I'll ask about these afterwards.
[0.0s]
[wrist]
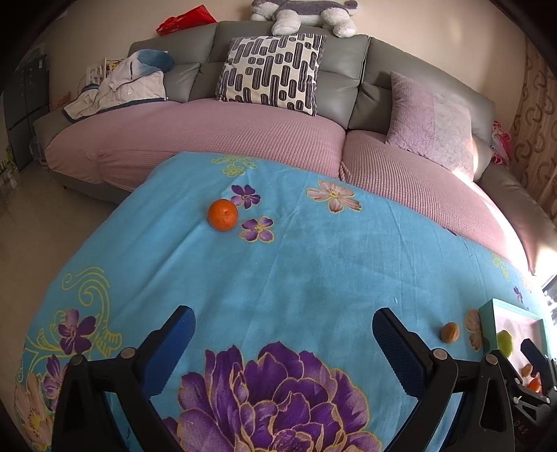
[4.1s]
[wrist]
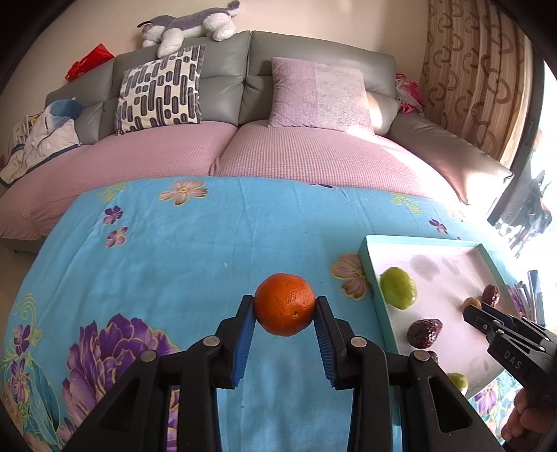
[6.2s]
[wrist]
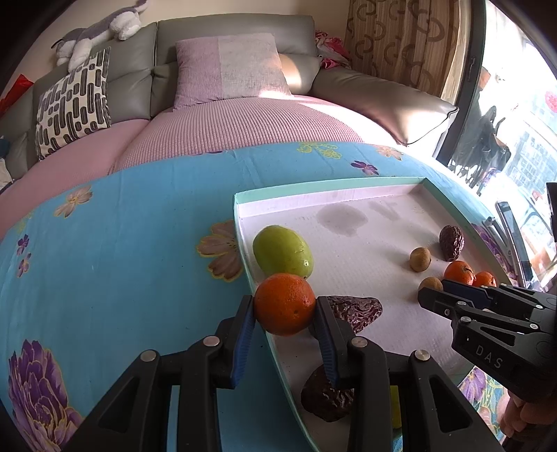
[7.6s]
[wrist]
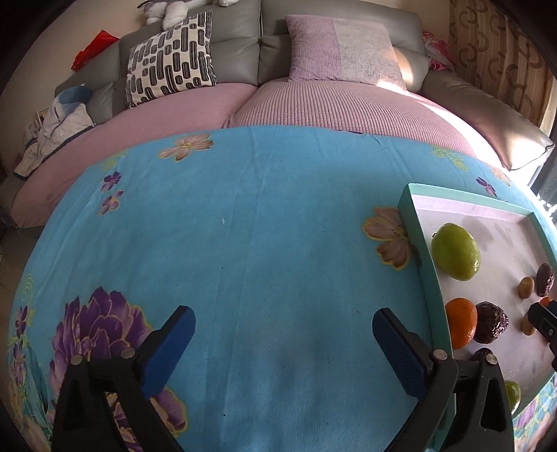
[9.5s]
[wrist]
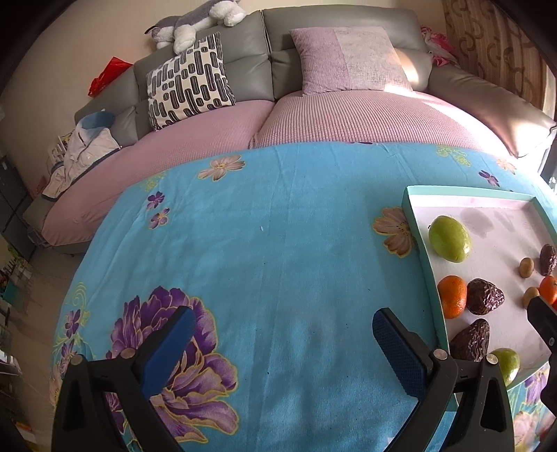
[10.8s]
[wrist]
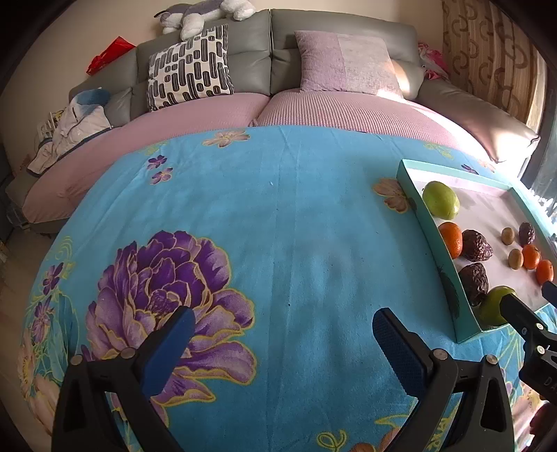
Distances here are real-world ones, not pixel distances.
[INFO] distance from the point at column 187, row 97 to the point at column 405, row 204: 85.9 cm
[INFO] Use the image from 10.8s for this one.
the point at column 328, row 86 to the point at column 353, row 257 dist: 72.1 cm
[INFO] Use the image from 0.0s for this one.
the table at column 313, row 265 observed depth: 23.0 cm
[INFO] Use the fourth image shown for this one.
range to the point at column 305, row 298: 14.6 cm
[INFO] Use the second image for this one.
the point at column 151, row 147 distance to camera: 49.4 cm
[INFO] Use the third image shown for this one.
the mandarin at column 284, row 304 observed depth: 10.2 cm
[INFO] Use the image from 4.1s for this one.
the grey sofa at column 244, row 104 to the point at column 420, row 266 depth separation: 51.7 cm
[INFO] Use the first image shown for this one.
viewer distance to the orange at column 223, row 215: 22.9 cm
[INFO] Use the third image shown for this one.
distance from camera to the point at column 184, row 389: 4.9 cm
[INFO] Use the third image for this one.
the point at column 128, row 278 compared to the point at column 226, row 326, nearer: the point at column 226, row 326
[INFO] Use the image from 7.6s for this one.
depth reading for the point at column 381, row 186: 21.4 cm
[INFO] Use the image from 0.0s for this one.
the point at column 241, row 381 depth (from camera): 14.0 cm
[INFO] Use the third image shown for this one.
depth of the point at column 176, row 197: 23.5 cm
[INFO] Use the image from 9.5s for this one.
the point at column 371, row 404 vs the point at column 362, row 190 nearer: the point at column 371, row 404
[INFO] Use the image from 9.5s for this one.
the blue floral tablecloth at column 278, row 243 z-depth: 23.2 cm
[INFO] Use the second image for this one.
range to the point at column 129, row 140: 53.8 cm
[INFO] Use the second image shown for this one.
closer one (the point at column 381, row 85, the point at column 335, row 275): the point at column 335, row 275
